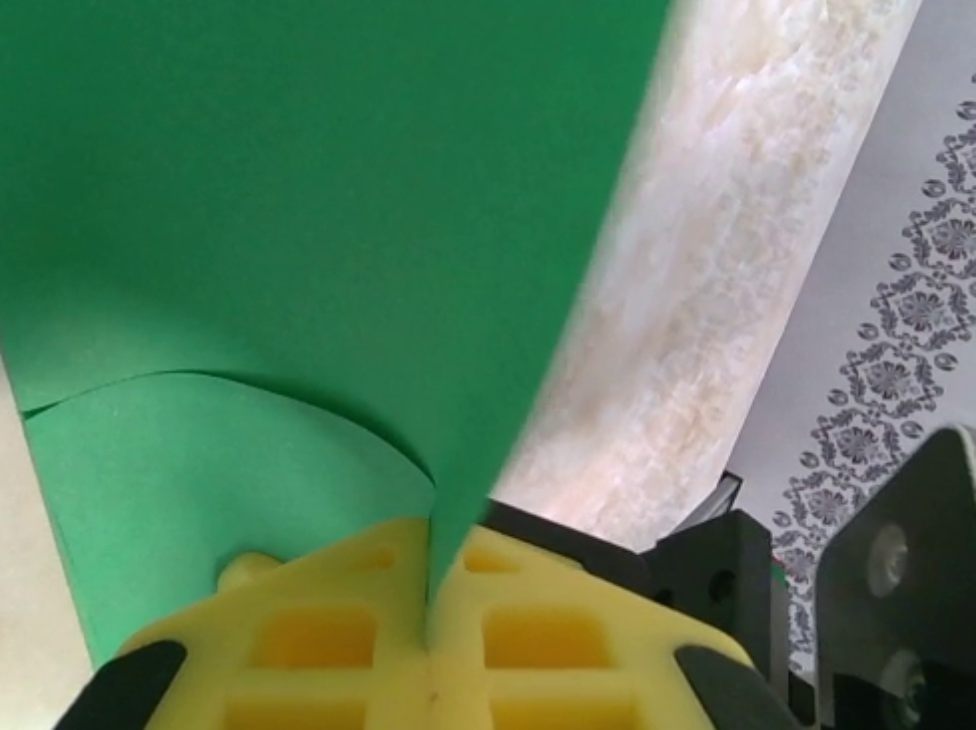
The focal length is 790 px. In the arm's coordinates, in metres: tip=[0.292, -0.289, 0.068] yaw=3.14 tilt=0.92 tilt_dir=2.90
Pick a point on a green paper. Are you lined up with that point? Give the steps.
Green paper: at (172, 475)
Spot straight below the gripper: (189, 390)
Error right in the picture ≈ -0.006 m
Error up in the picture ≈ -0.015 m
Picture right, in the arm's axes = (cos(yaw), sin(yaw)) = (cos(3.14), sin(3.14)) = (-1.000, 0.002)
Picture up, in the arm's axes = (-sin(yaw), cos(yaw)) = (-0.002, -1.000)
Move = error right * picture right + error up * picture up = -0.006 * (-1.000, 0.002) + (-0.015) * (-0.002, -1.000) = (0.006, 0.015) m
New position = tip + move = (0.292, -0.289) + (0.006, 0.015) = (0.298, -0.274) m
Distance to move = sqrt(0.006^2 + 0.015^2) = 0.016 m
Lined up (within 0.02 m)? 0.016 < 0.02, so yes
